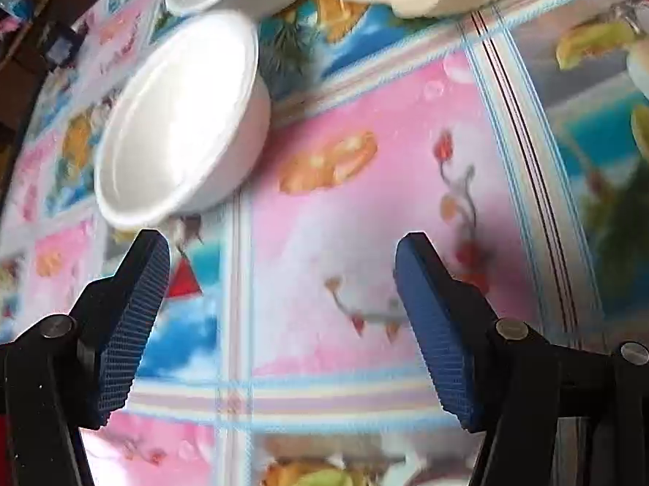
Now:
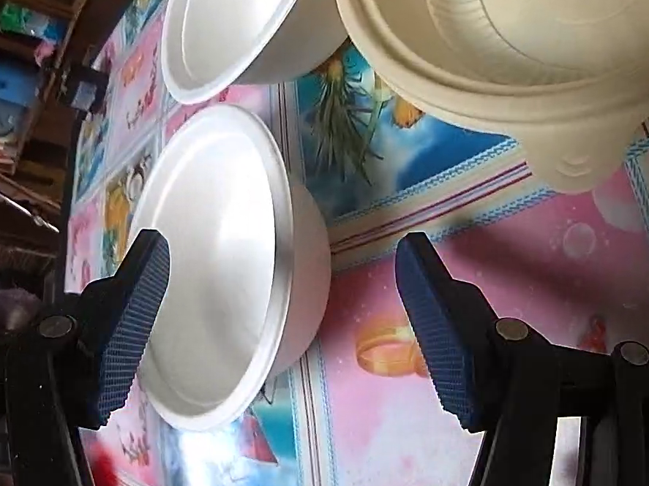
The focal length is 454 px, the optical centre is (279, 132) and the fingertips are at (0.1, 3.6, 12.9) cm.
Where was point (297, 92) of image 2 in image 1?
[260, 29]
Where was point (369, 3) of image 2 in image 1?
out of view
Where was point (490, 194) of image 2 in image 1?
[379, 72]
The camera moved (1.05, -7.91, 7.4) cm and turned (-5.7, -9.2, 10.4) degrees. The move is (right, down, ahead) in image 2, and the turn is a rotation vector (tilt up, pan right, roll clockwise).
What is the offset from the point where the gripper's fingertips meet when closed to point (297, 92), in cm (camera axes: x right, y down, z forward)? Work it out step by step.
In image 1: (260, 29)
Lens distortion: small
With the camera's turn undone = (260, 29) rotated by (5.7, 9.2, -10.4) degrees = (310, -21)
Parallax in y = -21 - 92 = -113 px
Pixels from centre = -21 - 132 = -153 px
Depth = (focal length × move down - pixels from centre × move ahead) / parallax = (454 × (-7.91) - (-153) × 7.4) / (-113) = (-3591.14 - (-1132.2)) / (-113) = -2458.94 / (-113) = 21.8 cm
Right of the camera = (x - centre x) × depth / focal length = (297 - 279) × 21.8 / 454 = 0.9 cm
Down from the camera = (y - centre y) × depth / focal length = (92 - 132) × 21.8 / 454 = -1.9 cm
Offset = (right, down, depth) - fingertips = (0.9, -1.9, 21.8) - (0.1, 3.6, 12.9) = (0.8, -5.5, 8.9) cm
Between the fingers? no
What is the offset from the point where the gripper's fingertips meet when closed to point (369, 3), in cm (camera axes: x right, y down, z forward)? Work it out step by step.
In image 1: out of view, so can't triangulate
Depth by eye ≈ 12.7 cm
Right of the camera ≈ 2.6 cm
Down from the camera ≈ -3.8 cm
Offset = (right, down, depth) - fingertips = (2.6, -3.8, 12.7) - (0.1, 3.6, 12.9) = (2.5, -7.4, -0.2) cm
Between the fingers? no
